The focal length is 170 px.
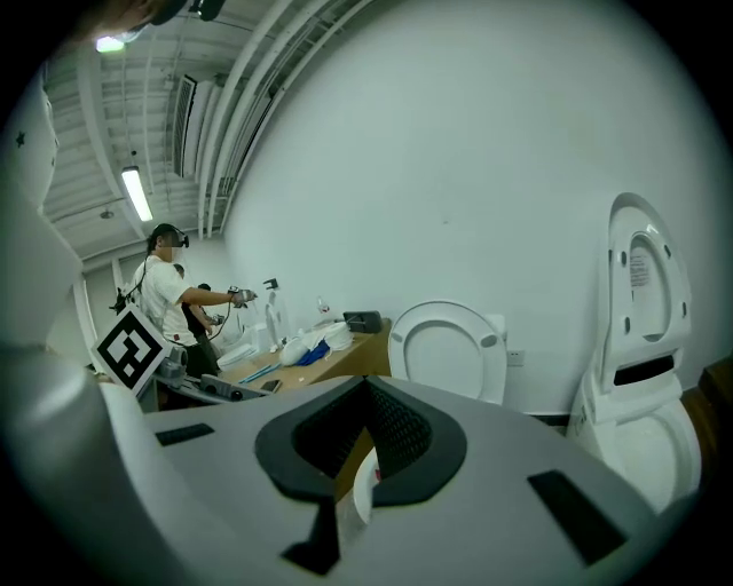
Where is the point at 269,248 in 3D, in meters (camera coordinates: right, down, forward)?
(-0.969, -0.445, 1.606)

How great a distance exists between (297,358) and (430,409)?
767mm

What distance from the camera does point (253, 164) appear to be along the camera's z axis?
4.725ft

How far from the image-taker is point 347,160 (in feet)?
2.57

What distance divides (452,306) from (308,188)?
1.12 m

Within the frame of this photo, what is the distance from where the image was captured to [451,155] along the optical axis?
19.93 inches

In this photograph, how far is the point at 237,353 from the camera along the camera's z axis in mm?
1747

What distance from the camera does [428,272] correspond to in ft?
2.34

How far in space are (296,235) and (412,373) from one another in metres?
1.22

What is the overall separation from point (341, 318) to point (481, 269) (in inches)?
34.03

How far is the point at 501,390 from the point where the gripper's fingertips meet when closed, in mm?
467

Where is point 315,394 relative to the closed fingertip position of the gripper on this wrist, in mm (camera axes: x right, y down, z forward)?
(-19, 1, -24)

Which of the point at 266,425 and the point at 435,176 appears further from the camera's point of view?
the point at 435,176

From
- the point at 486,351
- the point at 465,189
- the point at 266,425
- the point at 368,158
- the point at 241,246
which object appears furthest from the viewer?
the point at 241,246

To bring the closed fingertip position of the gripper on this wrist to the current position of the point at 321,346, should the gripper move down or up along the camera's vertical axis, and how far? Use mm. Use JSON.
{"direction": "down", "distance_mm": 198}

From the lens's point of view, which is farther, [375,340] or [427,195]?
[375,340]

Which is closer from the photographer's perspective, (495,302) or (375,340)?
(495,302)

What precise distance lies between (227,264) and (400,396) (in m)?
4.27

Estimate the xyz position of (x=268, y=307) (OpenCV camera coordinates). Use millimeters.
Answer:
(-740, 113, 1227)

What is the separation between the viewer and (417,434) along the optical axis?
0.198 feet

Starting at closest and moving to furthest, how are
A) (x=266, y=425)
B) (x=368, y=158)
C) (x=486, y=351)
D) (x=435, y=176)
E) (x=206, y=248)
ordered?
(x=266, y=425)
(x=486, y=351)
(x=435, y=176)
(x=368, y=158)
(x=206, y=248)

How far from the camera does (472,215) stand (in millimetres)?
541

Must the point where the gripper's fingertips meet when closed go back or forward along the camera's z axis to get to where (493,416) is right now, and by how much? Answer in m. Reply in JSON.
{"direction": "back", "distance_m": 0.052}

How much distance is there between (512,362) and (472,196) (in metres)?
0.68

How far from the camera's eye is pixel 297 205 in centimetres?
114.7

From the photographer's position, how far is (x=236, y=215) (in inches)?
83.88

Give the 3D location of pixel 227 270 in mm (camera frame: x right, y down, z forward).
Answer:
(-2907, -464, 3082)
